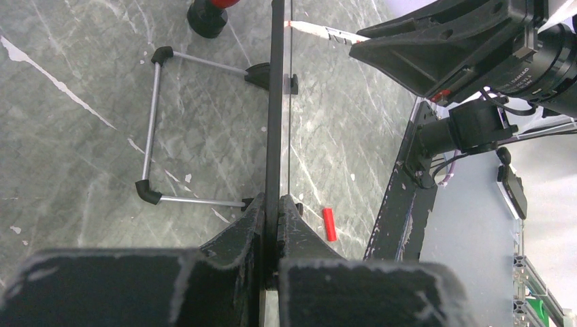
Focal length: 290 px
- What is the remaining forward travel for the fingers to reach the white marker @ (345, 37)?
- 168 mm
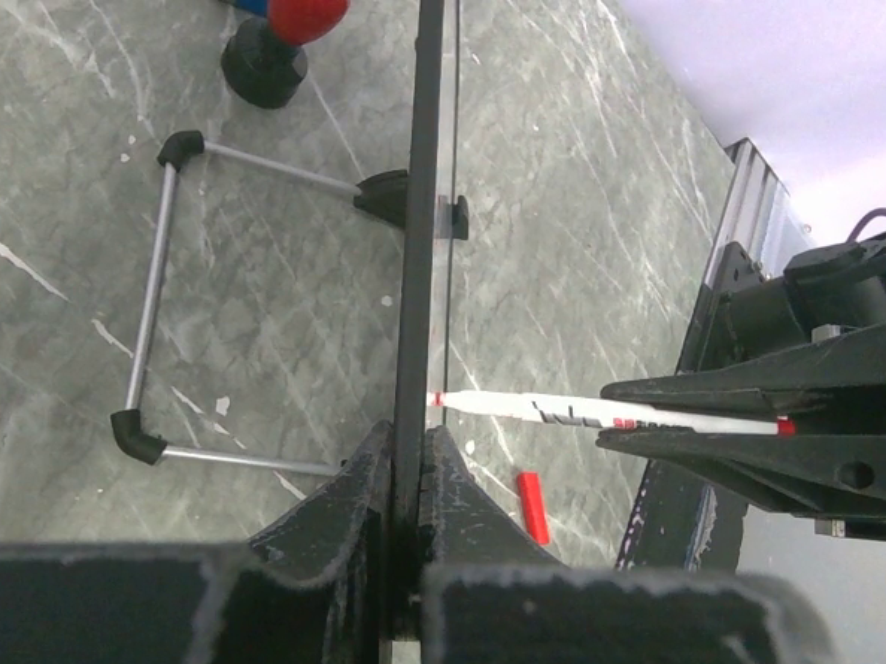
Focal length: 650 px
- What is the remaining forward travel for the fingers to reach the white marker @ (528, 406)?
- 47 mm
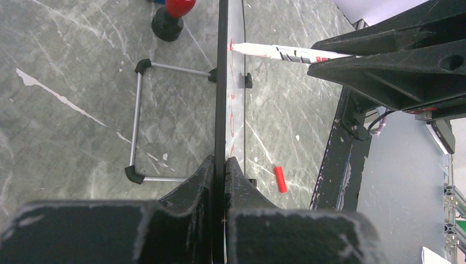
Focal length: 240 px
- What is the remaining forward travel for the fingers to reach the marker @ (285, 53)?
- 68 mm
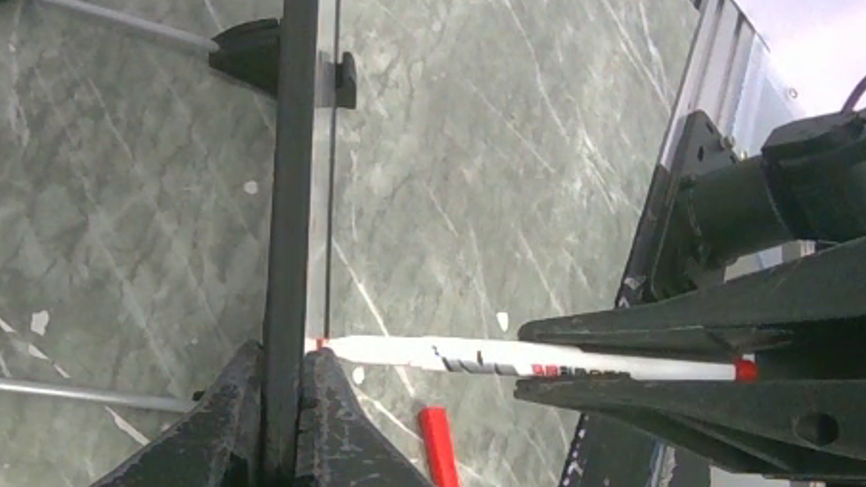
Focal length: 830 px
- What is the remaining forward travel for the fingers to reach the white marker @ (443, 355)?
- 49 mm
